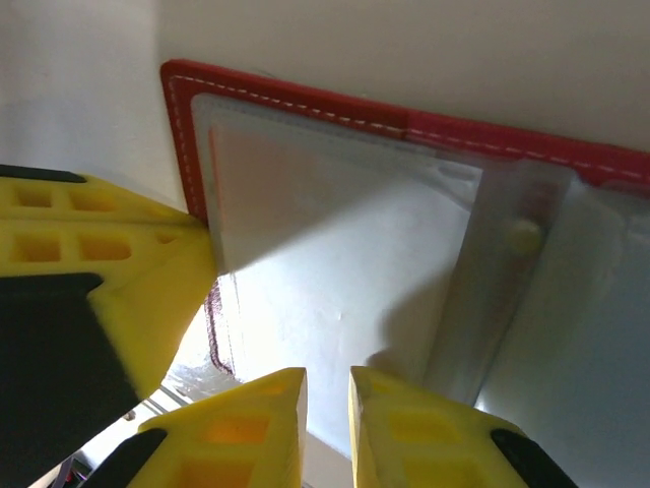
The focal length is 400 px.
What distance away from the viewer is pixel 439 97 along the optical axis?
62mm

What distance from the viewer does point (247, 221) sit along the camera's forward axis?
9.7 centimetres

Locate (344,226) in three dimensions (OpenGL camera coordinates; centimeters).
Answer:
(0.4, 0.4, -8.2)

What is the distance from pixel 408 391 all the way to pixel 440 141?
47 mm

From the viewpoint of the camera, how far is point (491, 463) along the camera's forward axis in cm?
5.5

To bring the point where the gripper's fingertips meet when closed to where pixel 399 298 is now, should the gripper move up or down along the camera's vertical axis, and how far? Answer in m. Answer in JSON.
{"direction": "up", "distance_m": 0.022}

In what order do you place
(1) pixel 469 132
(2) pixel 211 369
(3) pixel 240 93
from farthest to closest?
(2) pixel 211 369
(3) pixel 240 93
(1) pixel 469 132

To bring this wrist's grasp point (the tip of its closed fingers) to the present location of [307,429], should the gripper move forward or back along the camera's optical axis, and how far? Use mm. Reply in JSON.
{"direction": "forward", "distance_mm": 47}

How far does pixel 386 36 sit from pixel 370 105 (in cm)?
1.1

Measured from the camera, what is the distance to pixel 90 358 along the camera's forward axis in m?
0.078

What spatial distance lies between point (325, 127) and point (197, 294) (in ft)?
0.181

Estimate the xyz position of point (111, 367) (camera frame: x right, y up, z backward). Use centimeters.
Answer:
(-4.4, -2.5, -8.2)

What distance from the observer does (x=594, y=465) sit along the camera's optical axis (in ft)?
0.253

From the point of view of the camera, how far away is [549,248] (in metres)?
0.062

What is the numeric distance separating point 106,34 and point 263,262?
66mm

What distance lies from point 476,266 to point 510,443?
0.093 ft

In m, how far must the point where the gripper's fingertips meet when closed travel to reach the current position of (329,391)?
0.025

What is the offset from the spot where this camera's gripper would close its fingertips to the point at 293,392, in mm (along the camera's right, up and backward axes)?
(-7, 5, 17)

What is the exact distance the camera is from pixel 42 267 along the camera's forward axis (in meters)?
0.074

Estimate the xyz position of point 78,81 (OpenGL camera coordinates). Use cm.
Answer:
(-6.7, 4.5, -10.9)

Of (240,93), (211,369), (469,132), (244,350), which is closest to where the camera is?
(469,132)

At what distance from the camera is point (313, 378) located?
0.118 m

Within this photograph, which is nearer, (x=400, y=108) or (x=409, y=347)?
(x=400, y=108)

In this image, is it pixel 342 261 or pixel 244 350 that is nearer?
pixel 342 261

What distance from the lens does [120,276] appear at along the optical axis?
3.07 inches

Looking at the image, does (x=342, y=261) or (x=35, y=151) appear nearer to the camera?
(x=342, y=261)
